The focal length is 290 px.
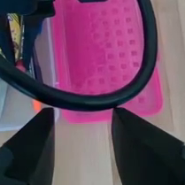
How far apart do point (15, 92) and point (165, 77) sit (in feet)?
0.736

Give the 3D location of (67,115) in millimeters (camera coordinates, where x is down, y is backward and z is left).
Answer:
(33, -417, 38)

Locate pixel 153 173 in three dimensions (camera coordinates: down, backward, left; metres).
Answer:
(0.019, -0.073, -0.014)

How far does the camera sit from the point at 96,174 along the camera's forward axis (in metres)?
0.417

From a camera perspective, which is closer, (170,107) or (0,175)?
(0,175)

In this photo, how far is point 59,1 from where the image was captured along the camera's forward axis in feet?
1.428

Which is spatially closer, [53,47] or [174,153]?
[174,153]

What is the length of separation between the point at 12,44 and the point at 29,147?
235 millimetres

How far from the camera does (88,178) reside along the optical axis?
1.362ft

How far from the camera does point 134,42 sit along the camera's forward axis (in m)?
0.435

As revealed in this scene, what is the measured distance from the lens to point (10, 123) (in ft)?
1.332

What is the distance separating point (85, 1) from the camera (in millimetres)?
266

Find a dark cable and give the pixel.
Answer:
(151,27)

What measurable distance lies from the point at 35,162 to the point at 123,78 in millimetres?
370

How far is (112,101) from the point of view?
0.112 meters

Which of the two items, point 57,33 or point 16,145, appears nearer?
point 16,145

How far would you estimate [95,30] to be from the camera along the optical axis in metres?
0.435
